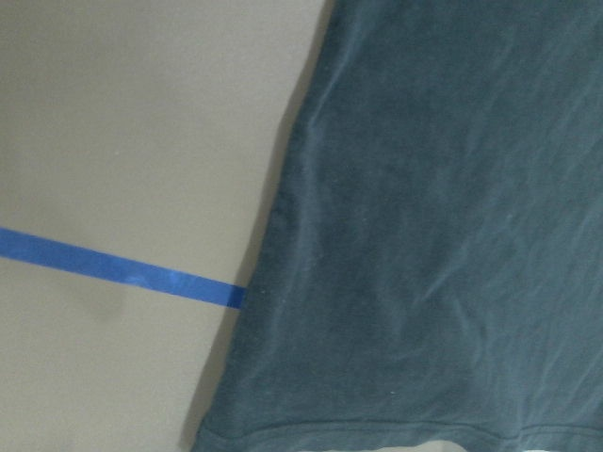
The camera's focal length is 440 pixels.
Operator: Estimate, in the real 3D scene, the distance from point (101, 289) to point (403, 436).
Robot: Looks like 0.191 m.
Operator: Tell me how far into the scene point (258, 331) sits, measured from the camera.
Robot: It's 0.189 m away.
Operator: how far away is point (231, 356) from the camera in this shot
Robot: Somewhere near 0.191 m.
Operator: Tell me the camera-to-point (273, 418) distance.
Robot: Point (273, 418) sits about 0.209 m away.
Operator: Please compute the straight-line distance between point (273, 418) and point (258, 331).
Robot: It's about 0.051 m.
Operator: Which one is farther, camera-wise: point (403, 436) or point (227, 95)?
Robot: Point (403, 436), by depth.
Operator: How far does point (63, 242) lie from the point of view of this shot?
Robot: 0.153 m, roughly.
